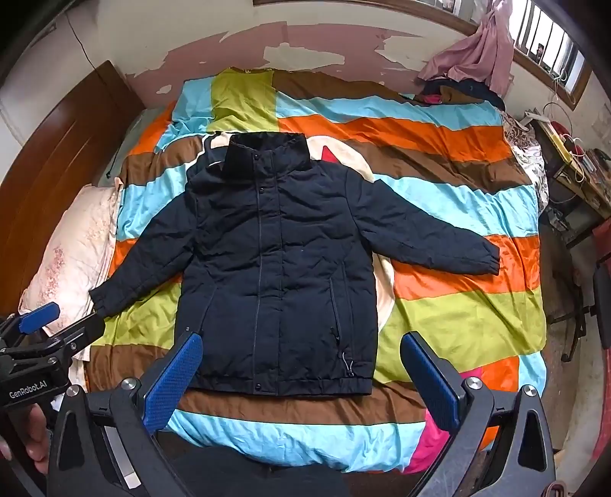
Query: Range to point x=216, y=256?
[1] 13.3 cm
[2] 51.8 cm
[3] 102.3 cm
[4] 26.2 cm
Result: [4] 26.2 cm
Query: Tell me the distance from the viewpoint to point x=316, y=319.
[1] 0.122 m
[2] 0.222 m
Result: [2] 0.222 m
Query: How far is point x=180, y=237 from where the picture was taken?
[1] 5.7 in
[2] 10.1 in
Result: [2] 10.1 in
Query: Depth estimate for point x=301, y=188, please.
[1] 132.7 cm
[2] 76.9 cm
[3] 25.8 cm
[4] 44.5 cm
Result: [3] 25.8 cm
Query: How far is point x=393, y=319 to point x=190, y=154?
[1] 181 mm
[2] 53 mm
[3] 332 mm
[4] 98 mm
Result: [3] 332 mm
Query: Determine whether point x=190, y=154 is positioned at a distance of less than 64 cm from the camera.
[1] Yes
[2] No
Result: [1] Yes
